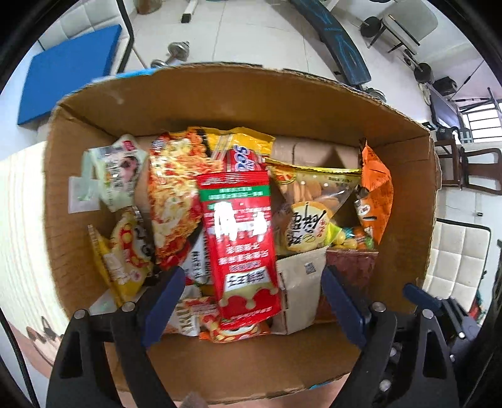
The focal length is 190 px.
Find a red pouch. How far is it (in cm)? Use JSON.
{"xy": [236, 200], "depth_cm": 14.7}
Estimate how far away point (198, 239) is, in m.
0.153
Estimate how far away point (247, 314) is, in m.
0.145
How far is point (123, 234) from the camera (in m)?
0.135
